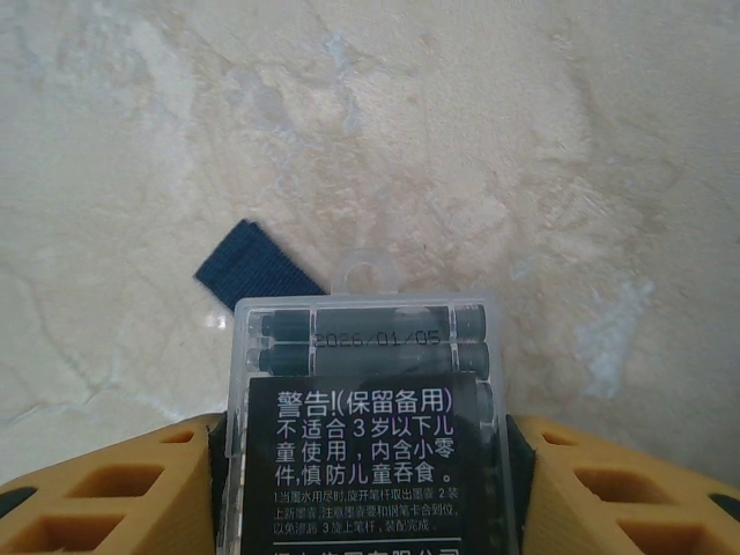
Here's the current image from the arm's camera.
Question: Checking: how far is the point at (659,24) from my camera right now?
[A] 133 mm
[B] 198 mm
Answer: A

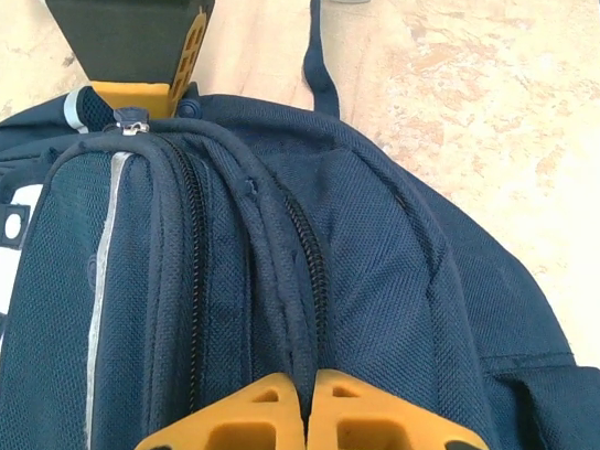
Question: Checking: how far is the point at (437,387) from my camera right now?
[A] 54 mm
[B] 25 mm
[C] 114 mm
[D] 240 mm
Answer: C

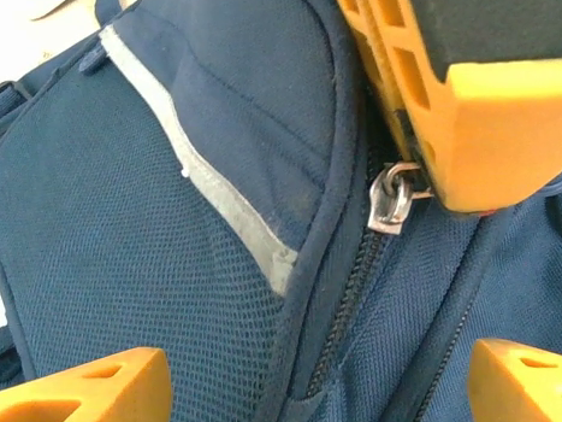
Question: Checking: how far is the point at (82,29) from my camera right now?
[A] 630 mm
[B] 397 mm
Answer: B

